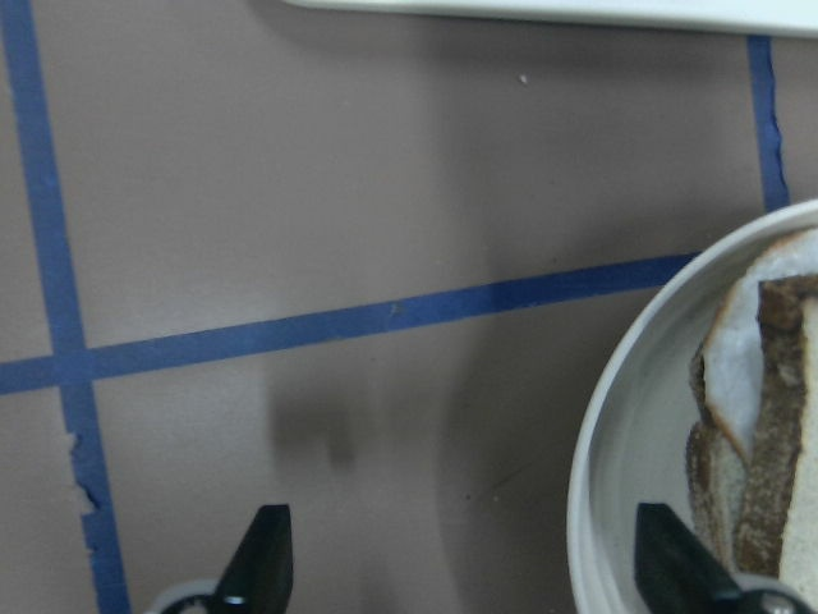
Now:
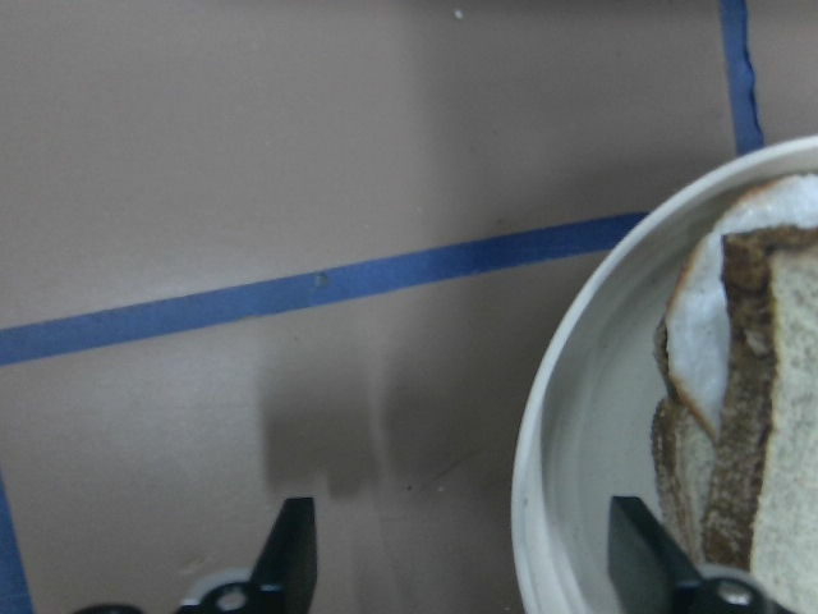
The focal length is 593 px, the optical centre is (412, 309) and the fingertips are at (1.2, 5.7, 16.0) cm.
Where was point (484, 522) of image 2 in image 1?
[534, 529]
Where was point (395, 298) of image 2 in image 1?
[460, 326]
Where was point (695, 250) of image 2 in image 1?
[730, 291]
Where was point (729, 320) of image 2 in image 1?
[763, 355]
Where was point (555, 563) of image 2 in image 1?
[599, 569]
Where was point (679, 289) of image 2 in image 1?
[716, 326]
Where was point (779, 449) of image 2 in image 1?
[805, 469]
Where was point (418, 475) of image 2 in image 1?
[476, 485]
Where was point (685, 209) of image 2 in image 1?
[723, 256]
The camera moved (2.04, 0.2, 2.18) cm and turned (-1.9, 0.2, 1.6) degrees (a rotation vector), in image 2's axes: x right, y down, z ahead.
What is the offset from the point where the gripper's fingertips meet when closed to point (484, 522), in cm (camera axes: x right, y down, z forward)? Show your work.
Match in image 1: (534, 529)
Lens distortion: small
Corrected for the turn = (534, 529) rotated by (1.9, -0.2, -1.6) degrees = (536, 503)
Disparity in x = 536 - 484 = 52 px
Pixels from centre = 536 - 412 = 124 px
Depth = (focal length × move right - pixels from centre × move ahead) / disparity = (593 × 2.04 - 124 × 2.18) / 52 = (1209.72 - 270.32) / 52 = 939.4 / 52 = 18.1 cm
Right of the camera = (x - centre x) × depth / focal length = (484 - 412) × 18.1 / 593 = 2.2 cm
Down from the camera = (y - centre y) × depth / focal length = (522 - 309) × 18.1 / 593 = 6.5 cm
From the fingertips = (right, down, depth) - fingertips = (2.2, 6.5, 18.1) - (1.2, 5.7, 16.0) = (1.0, 0.8, 2.1) cm
Between the fingers? no
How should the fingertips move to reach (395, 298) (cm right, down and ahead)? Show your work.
Match in image 1: (460, 326)
Lens distortion: small
Corrected for the turn = (460, 326) rotated by (1.9, -0.2, -1.6) degrees = (458, 305)
Disparity in x = 458 - 395 = 63 px
Pixels from centre = 458 - 412 = 46 px
Depth = (focal length × move right - pixels from centre × move ahead) / disparity = (593 × 2.04 - 46 × 2.18) / 63 = (1209.72 - 100.28) / 63 = 1109.44 / 63 = 17.6 cm
Right of the camera = (x - centre x) × depth / focal length = (395 - 412) × 17.6 / 593 = -0.5 cm
Down from the camera = (y - centre y) × depth / focal length = (298 - 309) × 17.6 / 593 = -0.3 cm
From the fingertips = (right, down, depth) - fingertips = (-0.5, -0.3, 17.6) - (1.2, 5.7, 16.0) = (-1.7, -6.0, 1.6) cm
Between the fingers? no
